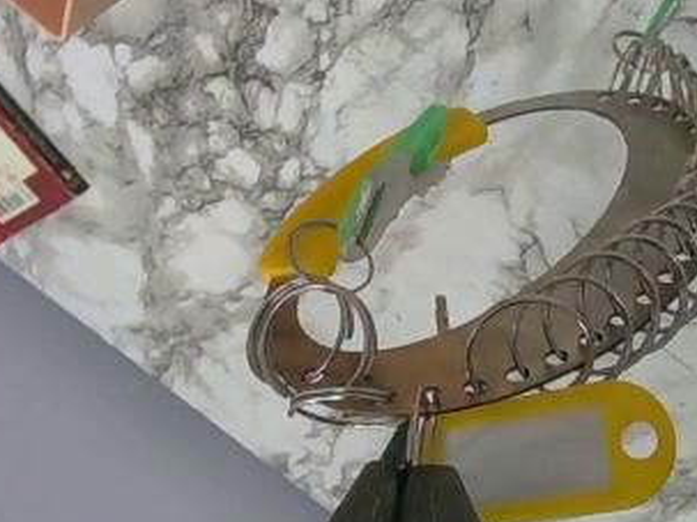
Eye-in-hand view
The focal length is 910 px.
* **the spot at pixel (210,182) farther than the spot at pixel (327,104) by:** 88 millimetres
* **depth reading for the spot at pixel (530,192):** 405 millimetres
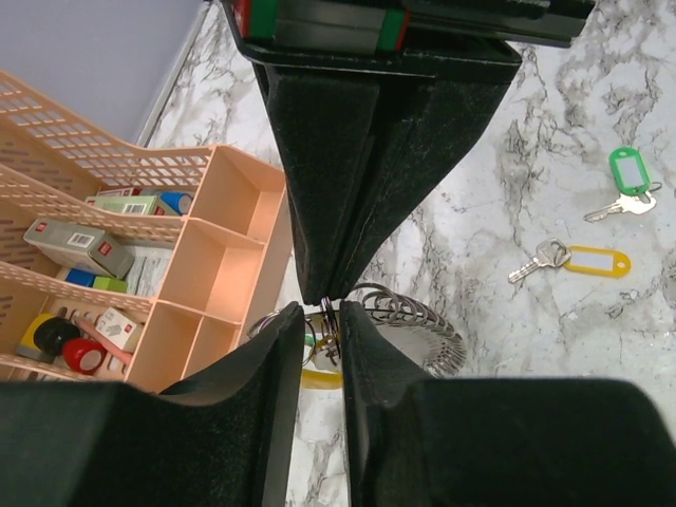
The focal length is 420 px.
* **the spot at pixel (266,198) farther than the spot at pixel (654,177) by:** 135 millimetres
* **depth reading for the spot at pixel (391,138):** 93 millimetres
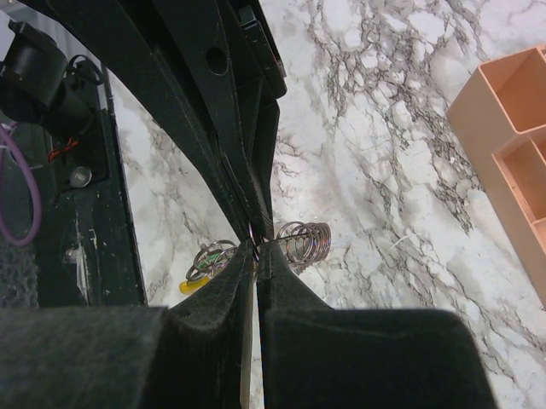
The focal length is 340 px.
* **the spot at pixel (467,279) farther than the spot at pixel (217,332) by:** 321 millimetres
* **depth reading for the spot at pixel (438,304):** 360 millimetres
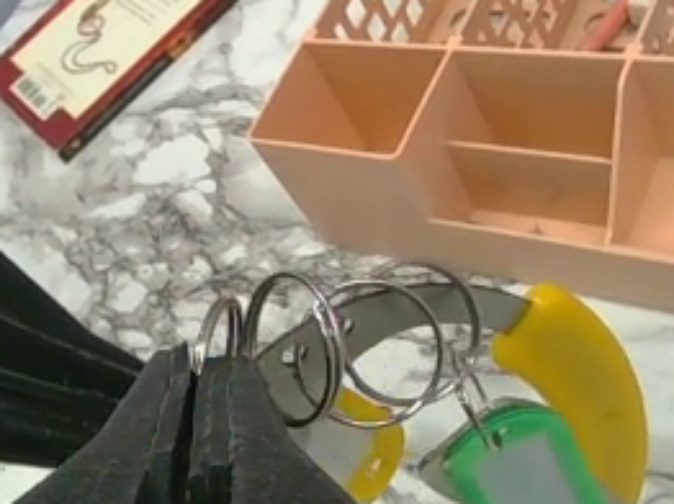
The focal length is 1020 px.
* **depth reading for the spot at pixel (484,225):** 489 millimetres
